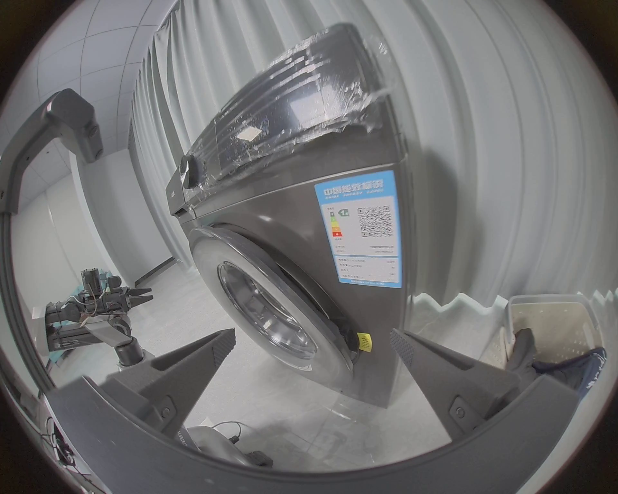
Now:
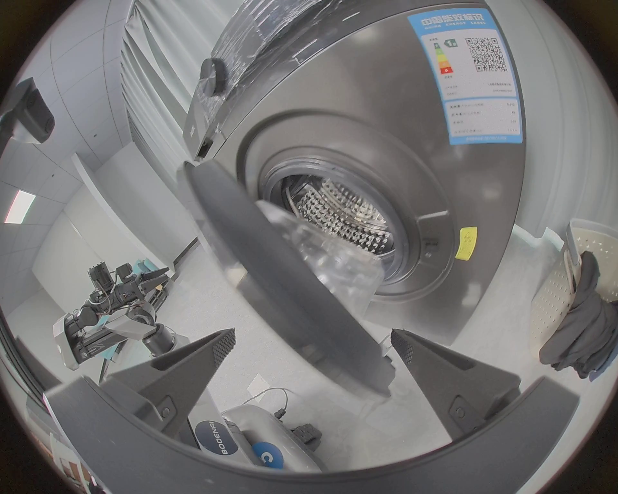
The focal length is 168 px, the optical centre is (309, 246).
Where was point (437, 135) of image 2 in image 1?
[330, 274]
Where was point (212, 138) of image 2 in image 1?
[186, 210]
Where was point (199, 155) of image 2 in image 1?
[176, 213]
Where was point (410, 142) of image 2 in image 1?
[313, 274]
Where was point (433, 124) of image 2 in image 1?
[327, 268]
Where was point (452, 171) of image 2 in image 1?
[343, 297]
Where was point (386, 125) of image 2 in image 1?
[297, 259]
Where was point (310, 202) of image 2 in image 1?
hidden
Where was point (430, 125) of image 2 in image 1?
[325, 268]
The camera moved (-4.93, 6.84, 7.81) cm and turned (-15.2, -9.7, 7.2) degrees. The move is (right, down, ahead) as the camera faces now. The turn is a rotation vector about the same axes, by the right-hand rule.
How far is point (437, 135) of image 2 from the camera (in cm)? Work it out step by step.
Match in image 1: (330, 274)
Lens distortion: too large to triangulate
Estimated depth ≈ 9.9 cm
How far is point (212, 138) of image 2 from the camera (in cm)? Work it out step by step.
Match in image 1: (186, 210)
Lens distortion: too large to triangulate
Estimated depth ≈ 25.8 cm
